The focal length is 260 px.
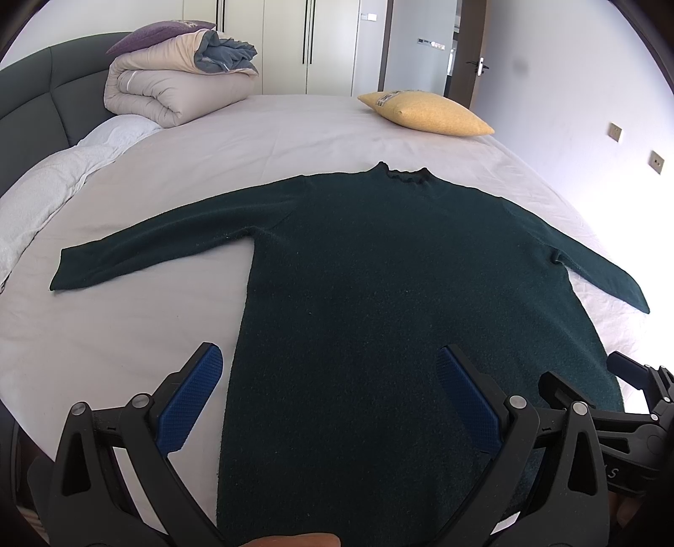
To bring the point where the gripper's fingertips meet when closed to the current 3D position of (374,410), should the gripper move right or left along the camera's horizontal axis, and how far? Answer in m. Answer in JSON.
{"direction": "right", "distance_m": 0.041}

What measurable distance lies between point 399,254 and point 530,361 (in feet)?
0.800

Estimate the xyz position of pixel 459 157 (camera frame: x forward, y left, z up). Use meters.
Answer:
(0.713, -0.416, 0.378)

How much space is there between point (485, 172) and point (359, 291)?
2.114ft

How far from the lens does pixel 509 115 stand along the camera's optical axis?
162.0 centimetres

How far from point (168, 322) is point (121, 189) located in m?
0.488

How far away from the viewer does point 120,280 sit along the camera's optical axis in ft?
1.016

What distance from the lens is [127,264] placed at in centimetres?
32.7

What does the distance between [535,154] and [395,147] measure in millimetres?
1764

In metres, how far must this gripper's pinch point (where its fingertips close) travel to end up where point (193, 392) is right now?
0.072

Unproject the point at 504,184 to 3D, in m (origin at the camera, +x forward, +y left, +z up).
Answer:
(0.615, -0.512, 0.266)

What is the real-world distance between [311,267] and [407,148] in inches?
23.28

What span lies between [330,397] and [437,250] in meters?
0.274

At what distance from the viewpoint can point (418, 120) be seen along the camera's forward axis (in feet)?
2.605

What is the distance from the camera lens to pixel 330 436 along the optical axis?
0.667 ft

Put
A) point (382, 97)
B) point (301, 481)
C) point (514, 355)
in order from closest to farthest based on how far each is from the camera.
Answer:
point (301, 481)
point (514, 355)
point (382, 97)

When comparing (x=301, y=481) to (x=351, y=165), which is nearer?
(x=301, y=481)

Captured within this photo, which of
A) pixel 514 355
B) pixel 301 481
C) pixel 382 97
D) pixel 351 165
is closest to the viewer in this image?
pixel 301 481

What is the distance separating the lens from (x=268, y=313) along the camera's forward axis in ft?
0.960

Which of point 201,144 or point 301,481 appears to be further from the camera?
point 201,144

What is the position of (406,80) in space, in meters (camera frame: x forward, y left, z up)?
(2.677, -1.010, 2.594)

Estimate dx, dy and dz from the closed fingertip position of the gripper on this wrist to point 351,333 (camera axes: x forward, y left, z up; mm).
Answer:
(153, -22, -32)

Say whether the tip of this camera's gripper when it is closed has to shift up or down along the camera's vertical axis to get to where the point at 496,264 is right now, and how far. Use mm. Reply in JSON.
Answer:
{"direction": "up", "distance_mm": 50}

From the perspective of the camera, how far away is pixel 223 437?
192mm

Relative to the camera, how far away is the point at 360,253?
370mm

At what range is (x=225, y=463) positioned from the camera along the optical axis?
6.83 inches

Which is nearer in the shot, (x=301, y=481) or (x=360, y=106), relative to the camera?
(x=301, y=481)
